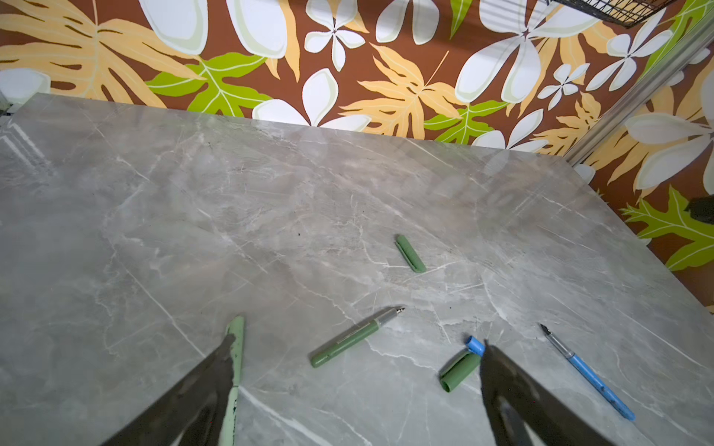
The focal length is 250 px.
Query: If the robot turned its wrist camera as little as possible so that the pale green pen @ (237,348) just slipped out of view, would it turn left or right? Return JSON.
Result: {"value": "right"}
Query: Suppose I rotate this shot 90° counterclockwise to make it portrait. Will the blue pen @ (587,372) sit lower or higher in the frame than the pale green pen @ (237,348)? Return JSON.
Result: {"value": "higher"}
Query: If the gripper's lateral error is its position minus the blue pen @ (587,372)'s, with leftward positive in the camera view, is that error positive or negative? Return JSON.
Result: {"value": "positive"}
